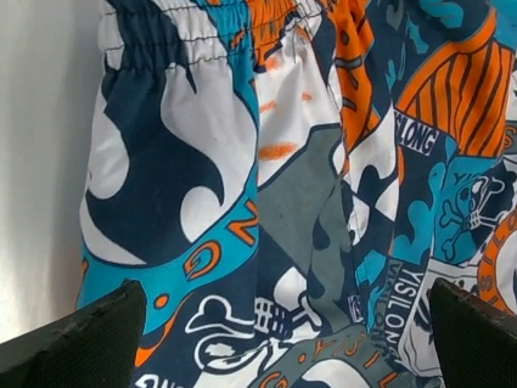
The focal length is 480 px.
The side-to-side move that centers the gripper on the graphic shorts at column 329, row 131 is 20 mm to the right.
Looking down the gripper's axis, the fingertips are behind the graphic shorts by 98 mm.
